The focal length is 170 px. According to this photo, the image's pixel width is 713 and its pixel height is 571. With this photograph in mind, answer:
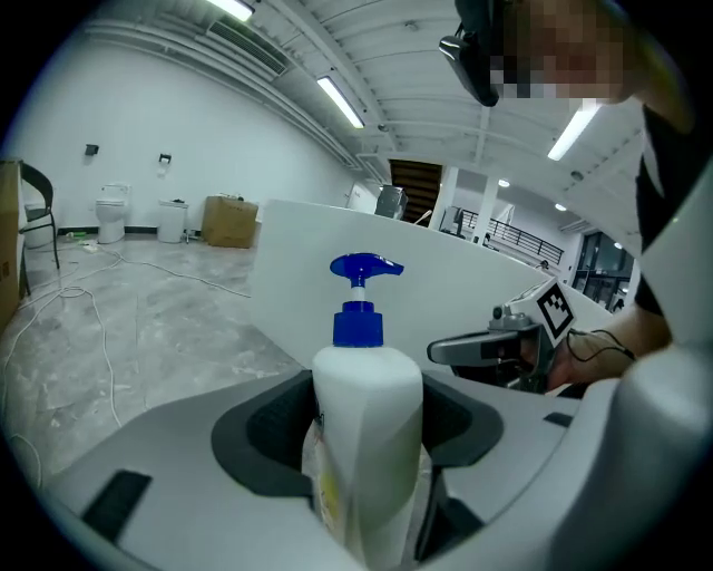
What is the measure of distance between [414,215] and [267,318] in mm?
4906

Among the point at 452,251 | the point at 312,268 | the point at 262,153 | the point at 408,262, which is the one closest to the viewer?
the point at 452,251

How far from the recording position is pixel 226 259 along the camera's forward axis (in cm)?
149.8

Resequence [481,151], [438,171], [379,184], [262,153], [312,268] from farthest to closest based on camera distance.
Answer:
[379,184], [438,171], [262,153], [481,151], [312,268]

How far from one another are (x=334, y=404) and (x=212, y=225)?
2.71 meters

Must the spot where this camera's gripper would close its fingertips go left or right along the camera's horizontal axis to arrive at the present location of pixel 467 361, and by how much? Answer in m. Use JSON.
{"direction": "right", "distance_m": 0.116}

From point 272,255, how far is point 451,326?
631 millimetres

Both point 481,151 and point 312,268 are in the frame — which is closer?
point 312,268

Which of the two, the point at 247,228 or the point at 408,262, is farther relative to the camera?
the point at 247,228

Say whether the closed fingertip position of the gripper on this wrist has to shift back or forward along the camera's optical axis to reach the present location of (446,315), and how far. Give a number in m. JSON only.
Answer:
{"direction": "forward", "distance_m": 0.248}

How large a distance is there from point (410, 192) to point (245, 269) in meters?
4.33

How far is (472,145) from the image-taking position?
2.13 m

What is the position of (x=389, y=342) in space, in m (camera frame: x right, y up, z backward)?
(0.085, -0.149, -0.427)

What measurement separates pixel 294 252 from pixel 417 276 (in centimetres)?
39.5

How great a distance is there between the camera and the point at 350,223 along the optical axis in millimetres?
438

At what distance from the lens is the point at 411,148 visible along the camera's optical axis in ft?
9.87

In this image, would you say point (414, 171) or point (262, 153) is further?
point (414, 171)

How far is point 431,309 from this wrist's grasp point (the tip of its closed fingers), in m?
0.31

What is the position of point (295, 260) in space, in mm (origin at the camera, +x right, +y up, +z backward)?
(-205, 87, -543)

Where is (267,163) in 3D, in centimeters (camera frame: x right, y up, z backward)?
(-167.2, 231.4, -253.7)

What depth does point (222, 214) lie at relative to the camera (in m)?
1.75

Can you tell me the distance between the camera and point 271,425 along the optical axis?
7.2 cm

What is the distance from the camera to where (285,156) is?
2.75 meters

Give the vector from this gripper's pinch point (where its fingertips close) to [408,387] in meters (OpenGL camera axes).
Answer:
(0.019, 0.000, 0.031)

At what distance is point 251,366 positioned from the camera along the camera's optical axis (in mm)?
493

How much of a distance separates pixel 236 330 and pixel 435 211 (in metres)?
3.76

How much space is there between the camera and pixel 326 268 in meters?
0.49
